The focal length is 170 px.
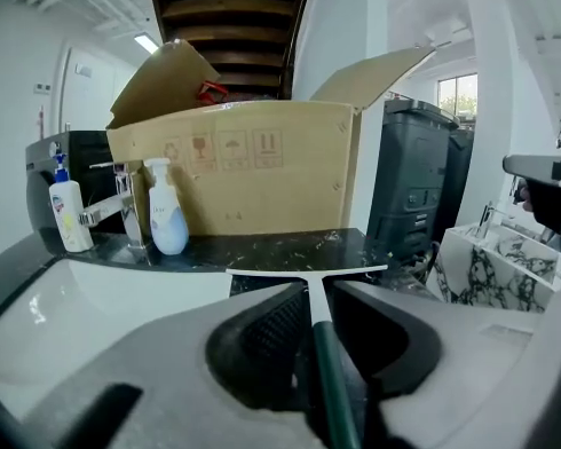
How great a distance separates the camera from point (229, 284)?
270 mm

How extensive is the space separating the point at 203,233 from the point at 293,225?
206mm

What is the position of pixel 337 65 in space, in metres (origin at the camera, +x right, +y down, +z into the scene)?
(0.244, -0.766, 0.599)

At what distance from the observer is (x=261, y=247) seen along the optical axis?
349 mm

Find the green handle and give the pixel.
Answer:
(333, 396)

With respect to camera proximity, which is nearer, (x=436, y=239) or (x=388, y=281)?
(x=388, y=281)

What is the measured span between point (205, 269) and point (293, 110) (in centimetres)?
30.9

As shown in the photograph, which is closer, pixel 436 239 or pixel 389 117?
pixel 389 117

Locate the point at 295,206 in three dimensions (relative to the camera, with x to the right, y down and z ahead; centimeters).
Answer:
(3.2, -3.7, 36.5)

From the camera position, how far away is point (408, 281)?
0.766ft

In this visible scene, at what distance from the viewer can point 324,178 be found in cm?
32.9

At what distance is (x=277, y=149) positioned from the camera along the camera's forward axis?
29.1cm

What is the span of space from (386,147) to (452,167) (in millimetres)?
703

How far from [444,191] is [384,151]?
0.698m

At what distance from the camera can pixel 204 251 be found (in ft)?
1.103

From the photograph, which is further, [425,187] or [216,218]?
[425,187]

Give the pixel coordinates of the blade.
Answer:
[306,274]

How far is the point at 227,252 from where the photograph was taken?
33.6cm

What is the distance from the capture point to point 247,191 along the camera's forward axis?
1.108 ft
